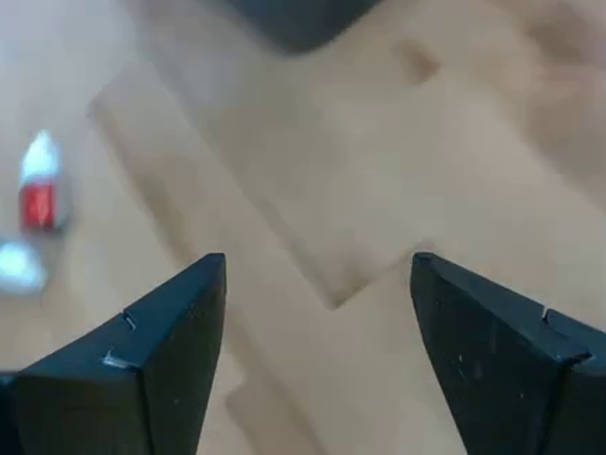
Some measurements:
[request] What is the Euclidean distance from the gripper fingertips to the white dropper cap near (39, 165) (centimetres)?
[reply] 17.1
